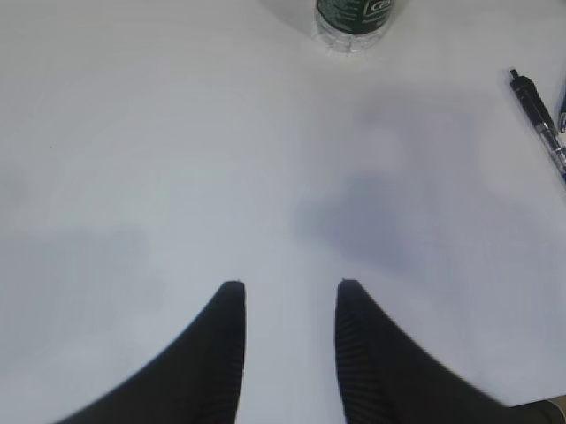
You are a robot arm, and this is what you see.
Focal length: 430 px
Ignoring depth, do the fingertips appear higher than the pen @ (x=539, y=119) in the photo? No
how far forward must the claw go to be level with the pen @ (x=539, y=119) 248 mm
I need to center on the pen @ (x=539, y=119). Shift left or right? Right
